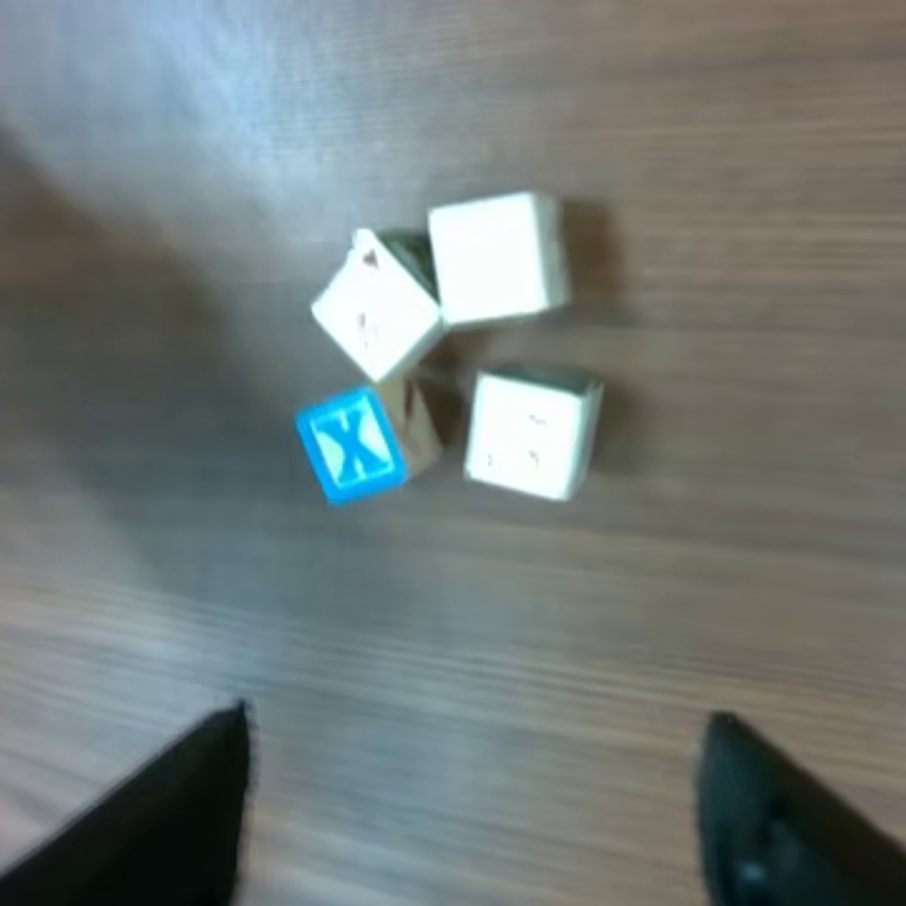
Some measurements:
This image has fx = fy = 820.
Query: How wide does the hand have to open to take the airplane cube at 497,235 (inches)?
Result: 1.3 in
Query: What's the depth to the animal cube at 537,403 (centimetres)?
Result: 21.6 cm
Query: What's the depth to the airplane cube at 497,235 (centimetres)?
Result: 20.8 cm
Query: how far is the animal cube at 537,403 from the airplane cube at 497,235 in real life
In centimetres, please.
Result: 4.5 cm
